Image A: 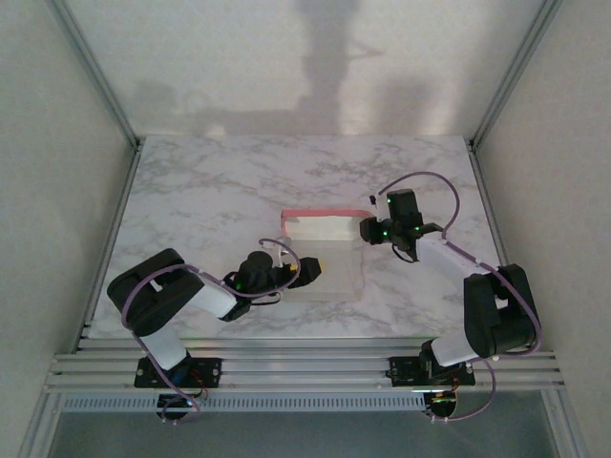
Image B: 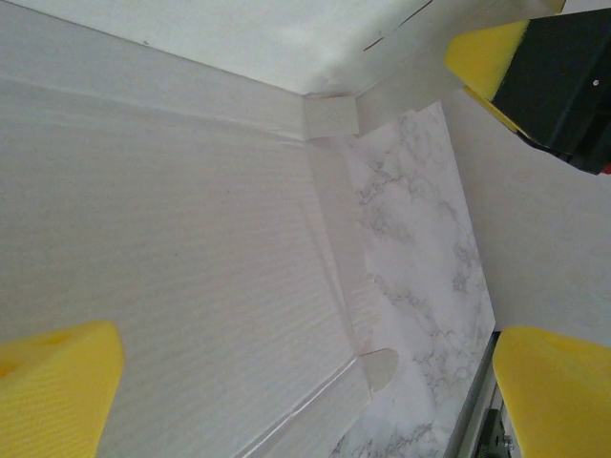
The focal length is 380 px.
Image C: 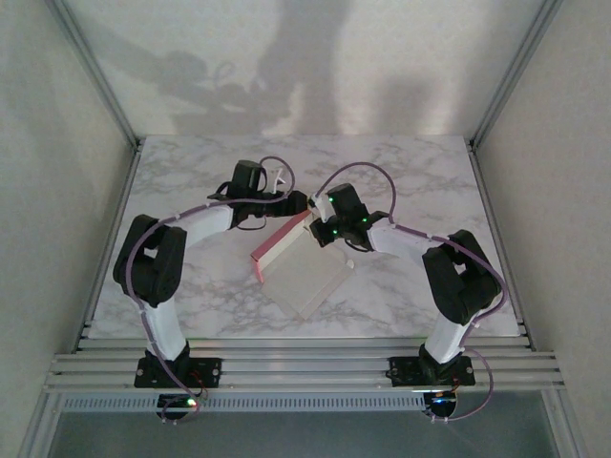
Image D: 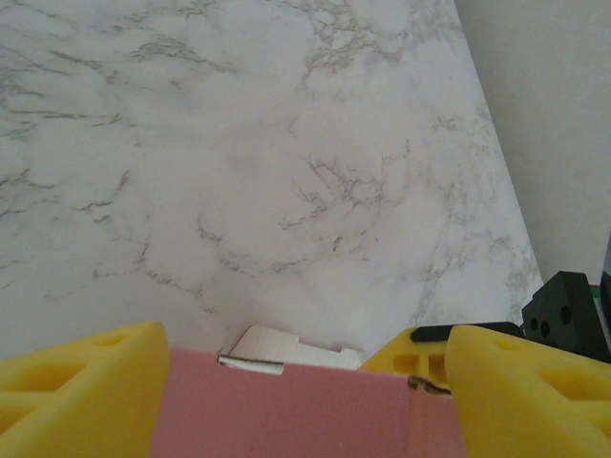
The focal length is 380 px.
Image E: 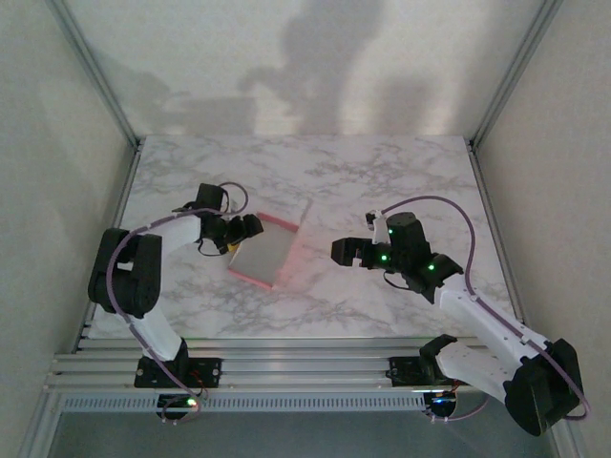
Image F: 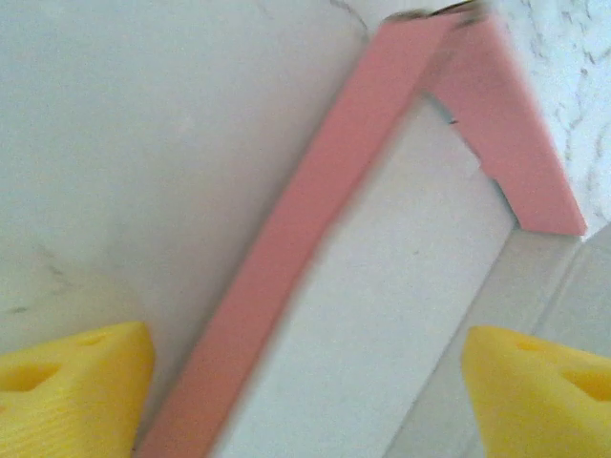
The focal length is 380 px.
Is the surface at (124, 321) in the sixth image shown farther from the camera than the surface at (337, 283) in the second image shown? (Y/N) N
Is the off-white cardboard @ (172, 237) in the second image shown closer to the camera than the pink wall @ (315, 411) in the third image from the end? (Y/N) N
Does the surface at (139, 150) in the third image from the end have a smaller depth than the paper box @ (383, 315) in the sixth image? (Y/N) N
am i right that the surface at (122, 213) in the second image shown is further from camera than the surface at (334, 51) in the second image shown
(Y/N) N
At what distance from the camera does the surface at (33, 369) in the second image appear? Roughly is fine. about 3 inches
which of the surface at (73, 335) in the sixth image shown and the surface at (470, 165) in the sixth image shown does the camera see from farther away the surface at (470, 165) in the sixth image shown
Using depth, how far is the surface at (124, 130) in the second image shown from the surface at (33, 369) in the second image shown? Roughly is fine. about 3 inches
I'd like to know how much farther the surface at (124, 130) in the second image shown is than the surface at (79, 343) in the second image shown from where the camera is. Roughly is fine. about 2 inches
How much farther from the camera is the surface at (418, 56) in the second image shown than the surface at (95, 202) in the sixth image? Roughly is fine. 5 inches
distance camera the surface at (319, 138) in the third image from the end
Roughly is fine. about 11 inches
